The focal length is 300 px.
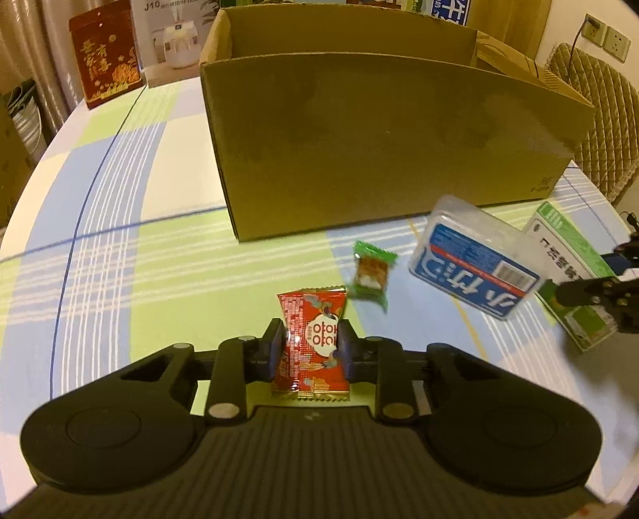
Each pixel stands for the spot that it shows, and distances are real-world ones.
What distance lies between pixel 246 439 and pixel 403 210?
0.671ft

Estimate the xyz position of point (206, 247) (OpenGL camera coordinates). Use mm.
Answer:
(-77, 4, -208)

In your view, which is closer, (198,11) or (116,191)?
(116,191)

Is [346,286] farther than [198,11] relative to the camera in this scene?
No

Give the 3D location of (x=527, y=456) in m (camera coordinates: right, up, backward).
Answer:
(0.042, -0.040, -0.036)

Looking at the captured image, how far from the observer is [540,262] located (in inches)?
5.61

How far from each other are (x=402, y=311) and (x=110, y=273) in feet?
0.702

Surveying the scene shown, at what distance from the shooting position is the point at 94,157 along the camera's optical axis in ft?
0.904

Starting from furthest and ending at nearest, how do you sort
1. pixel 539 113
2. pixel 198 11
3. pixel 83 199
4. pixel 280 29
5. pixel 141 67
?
pixel 141 67
pixel 198 11
pixel 280 29
pixel 83 199
pixel 539 113

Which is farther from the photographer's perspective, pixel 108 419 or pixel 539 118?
pixel 539 118

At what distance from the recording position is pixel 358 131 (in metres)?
0.153

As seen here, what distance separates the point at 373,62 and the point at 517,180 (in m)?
0.192

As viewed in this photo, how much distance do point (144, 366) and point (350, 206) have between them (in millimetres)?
164

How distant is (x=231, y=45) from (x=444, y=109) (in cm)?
22.5

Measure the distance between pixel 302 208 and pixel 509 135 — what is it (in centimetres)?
16.4

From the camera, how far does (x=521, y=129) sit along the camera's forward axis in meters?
0.169

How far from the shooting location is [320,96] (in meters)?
0.131

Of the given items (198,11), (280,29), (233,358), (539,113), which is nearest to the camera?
(233,358)

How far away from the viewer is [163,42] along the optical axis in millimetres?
330

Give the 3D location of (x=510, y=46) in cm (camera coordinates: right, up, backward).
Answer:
(60.5, 63.4, -58.7)

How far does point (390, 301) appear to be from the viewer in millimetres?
189

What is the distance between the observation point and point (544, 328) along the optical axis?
175 mm

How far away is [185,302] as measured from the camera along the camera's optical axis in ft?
0.596
